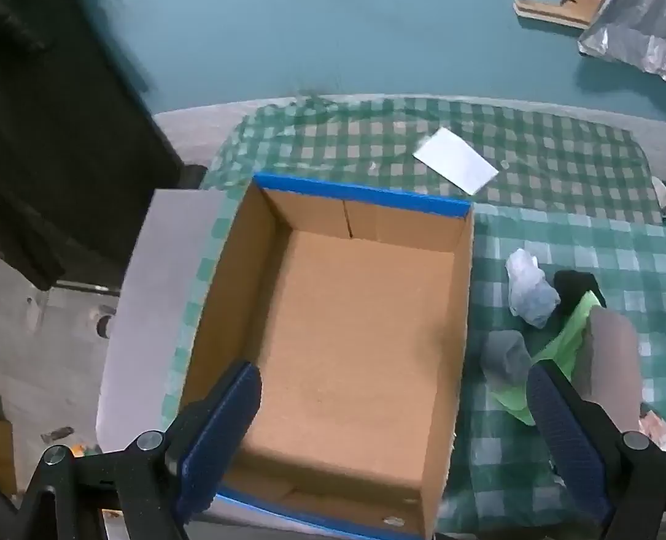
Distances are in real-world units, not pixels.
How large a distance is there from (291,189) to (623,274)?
42.7 cm

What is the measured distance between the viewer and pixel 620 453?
58 mm

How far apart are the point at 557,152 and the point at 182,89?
3.459 feet

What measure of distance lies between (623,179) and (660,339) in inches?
25.75

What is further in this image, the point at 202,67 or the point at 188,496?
the point at 202,67

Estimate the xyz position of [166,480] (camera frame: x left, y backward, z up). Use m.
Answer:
(0.039, -0.069, -0.046)

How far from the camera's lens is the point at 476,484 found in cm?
32.7

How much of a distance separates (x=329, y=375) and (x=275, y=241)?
0.17m

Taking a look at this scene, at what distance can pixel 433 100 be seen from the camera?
890mm

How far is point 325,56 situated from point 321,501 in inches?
34.90

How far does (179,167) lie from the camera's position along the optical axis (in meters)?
1.23

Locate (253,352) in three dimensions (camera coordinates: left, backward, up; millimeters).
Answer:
(91, -415, -92)

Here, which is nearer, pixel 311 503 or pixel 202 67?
pixel 311 503

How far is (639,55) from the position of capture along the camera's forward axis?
0.53m

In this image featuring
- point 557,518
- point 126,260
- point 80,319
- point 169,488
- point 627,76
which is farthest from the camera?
point 80,319

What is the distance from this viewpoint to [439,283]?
415 mm

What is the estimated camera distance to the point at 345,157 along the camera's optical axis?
925mm

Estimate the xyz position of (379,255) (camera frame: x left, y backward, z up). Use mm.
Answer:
(-54, -440, 17)

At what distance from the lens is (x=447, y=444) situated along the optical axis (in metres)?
0.26

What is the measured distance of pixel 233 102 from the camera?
97.7 centimetres

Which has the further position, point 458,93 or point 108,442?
point 458,93

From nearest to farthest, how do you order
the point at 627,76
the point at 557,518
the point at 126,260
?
1. the point at 557,518
2. the point at 627,76
3. the point at 126,260

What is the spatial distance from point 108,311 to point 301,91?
1048mm
